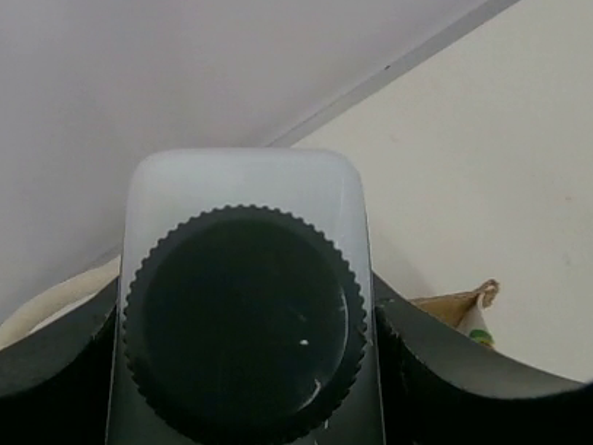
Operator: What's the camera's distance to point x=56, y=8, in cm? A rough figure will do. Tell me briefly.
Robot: Seen from the camera, point x=56, y=8 lies at a depth of 30 cm.
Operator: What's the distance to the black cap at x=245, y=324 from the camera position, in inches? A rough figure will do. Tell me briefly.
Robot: The distance between the lens and the black cap at x=245, y=324 is 3 in.
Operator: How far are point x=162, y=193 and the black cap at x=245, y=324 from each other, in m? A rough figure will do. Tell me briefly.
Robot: Taking depth into account, point x=162, y=193 and the black cap at x=245, y=324 are 0.04 m apart.
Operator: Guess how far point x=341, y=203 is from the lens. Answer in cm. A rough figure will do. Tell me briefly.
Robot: Seen from the camera, point x=341, y=203 lies at a depth of 11 cm.
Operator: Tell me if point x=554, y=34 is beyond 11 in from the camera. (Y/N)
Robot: Y
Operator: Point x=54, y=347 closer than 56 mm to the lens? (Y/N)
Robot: N
